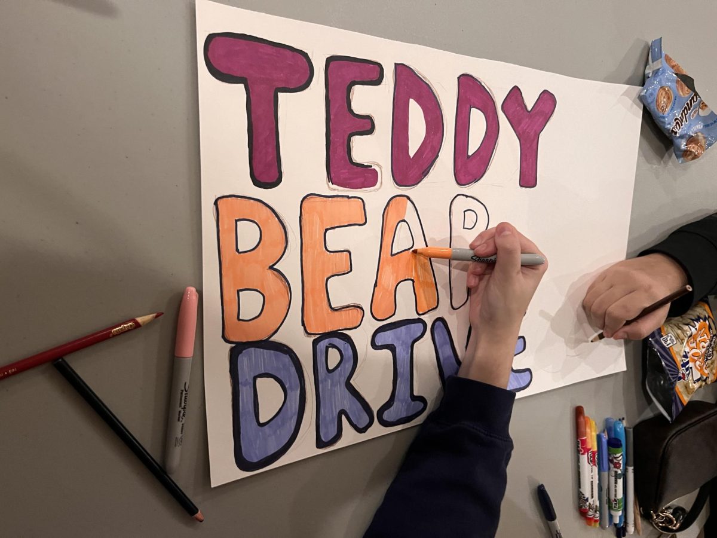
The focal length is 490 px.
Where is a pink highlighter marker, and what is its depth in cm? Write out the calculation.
Pixel: (181, 378)
Edges: (169, 473), (190, 286)
Apparent size = sqrt((190 - 169)**2 + (473 - 286)**2) = 188 px
Actual size ~ 13.7 cm
Depth = focal length * actual size / apparent size = 490 * 13.7 / 188 = 35.7 cm
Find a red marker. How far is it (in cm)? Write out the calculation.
Pixel: (582, 461)
Edges: (579, 405), (585, 514)
Apparent size = sqrt((585 - 579)**2 + (514 - 405)**2) = 109 px
Actual size ~ 13.0 cm
Depth = focal length * actual size / apparent size = 490 * 13.0 / 109 = 58.4 cm
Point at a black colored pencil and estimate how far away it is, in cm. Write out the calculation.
Pixel: (126, 437)
Edges: (57, 360), (201, 520)
Apparent size = sqrt((201 - 57)**2 + (520 - 360)**2) = 215 px
Actual size ~ 15.4 cm
Depth = focal length * actual size / apparent size = 490 * 15.4 / 215 = 35.1 cm
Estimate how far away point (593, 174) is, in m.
0.55
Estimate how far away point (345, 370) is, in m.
0.43
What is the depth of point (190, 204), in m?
0.36
